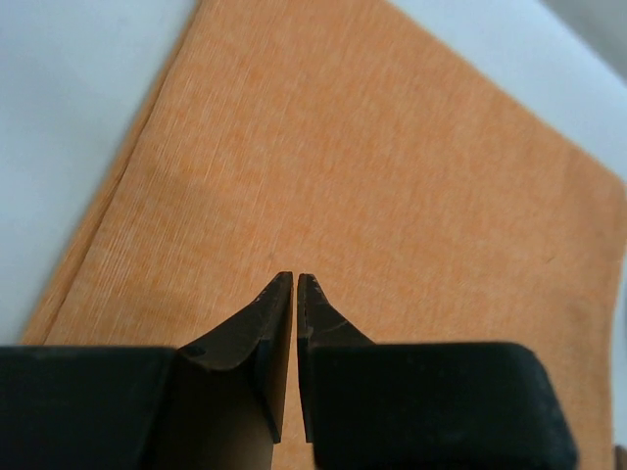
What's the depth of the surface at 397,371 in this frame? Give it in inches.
Around 1.3 in.

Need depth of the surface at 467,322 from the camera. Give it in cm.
Around 30.1 cm.

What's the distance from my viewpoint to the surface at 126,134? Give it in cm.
Around 21.2 cm.

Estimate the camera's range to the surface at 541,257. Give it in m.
Around 0.354 m.

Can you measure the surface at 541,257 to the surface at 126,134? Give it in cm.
Around 35.3 cm.

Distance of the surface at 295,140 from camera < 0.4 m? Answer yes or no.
Yes.

